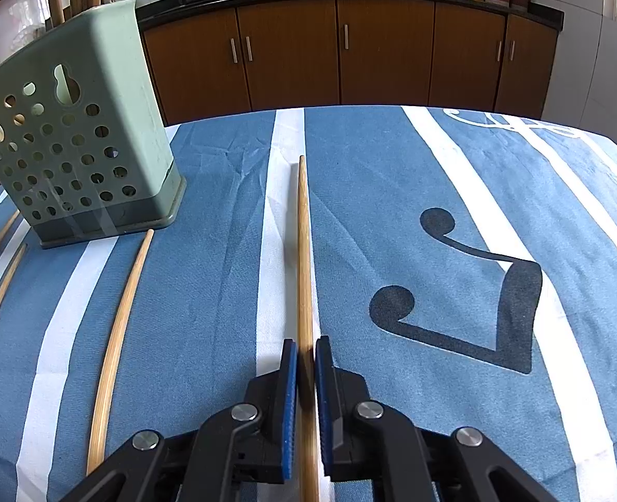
the holder near (72, 161) distance from lens: 149 millimeters.
measured distance the spot at pixel (98, 365) to the holder near (72, 161): 120 millimeters.
the spot at pixel (98, 365) depth value: 126 millimeters.
the spot at pixel (196, 4) depth value: 930 millimeters.
the spot at pixel (286, 50) camera depth: 1092 millimeters.
distance between the spot at pixel (43, 313) and the spot at pixel (286, 50): 1262 millimeters.
